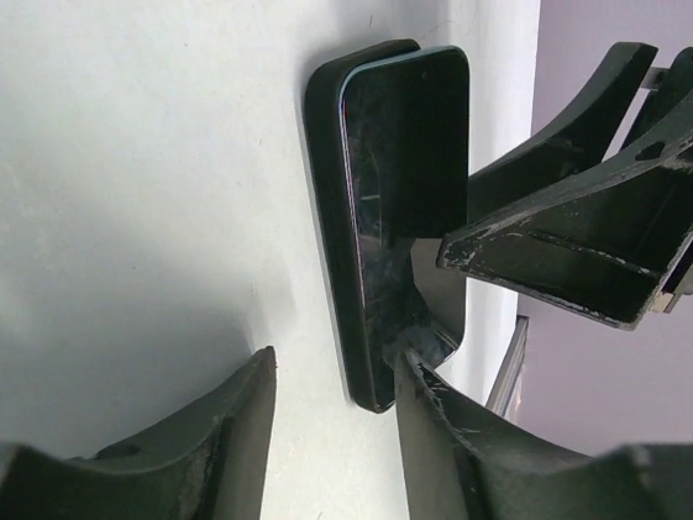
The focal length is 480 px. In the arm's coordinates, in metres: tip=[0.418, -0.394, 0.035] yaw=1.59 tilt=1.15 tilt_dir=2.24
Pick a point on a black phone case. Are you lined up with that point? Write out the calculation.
Black phone case: at (323, 95)
Spot straight below the gripper: (272, 344)
Error right in the picture ~ 0.021 m
Error up in the picture ~ 0.078 m
Picture right, in the arm's axes = (cos(yaw), sin(yaw)) = (cos(1.59), sin(1.59)) = (-0.019, 1.000)
Picture up, in the arm's axes = (-sin(yaw), cos(yaw)) = (-1.000, -0.019)
Move = error right * picture right + error up * picture up = 0.021 * (-0.019, 1.000) + 0.078 * (-1.000, -0.019) = (-0.078, 0.020) m
Target = tip + move = (0.418, -0.394) + (-0.078, 0.020) = (0.340, -0.374) m
Length of the move = sqrt((-0.078)**2 + 0.020**2) = 0.081 m
Lined up (within 0.02 m)? 0.081 >= 0.02, so no
